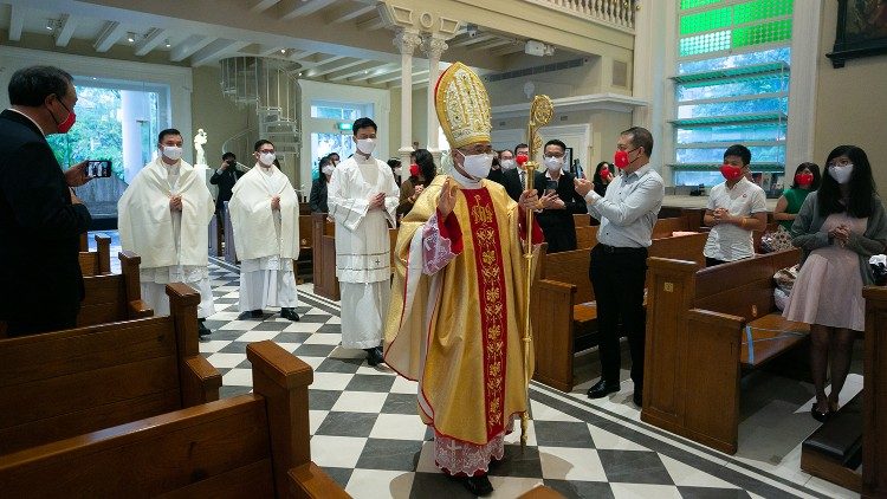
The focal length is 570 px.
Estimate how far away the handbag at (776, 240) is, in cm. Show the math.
Opposite edges: (760, 242), (791, 242)
Real size ≈ 27.4 cm
Apparent size = 791 - 760 = 31 px
Distance from the camera = focal length · real size / apparent size = 570 · 27.4 / 31 = 503.8 cm
